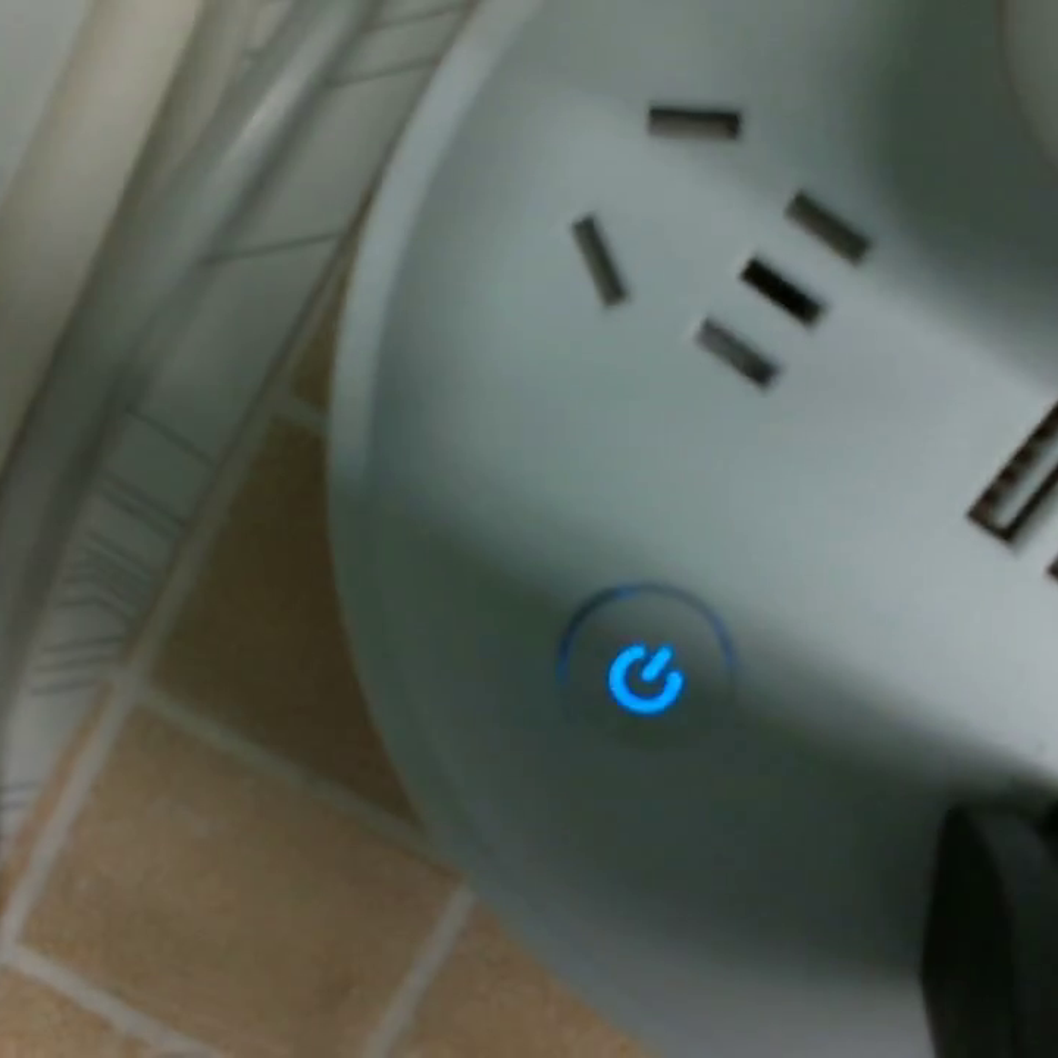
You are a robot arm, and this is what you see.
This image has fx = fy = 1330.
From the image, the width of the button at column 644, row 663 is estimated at 1.6 centimeters.
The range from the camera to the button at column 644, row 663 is 12.1 centimeters.
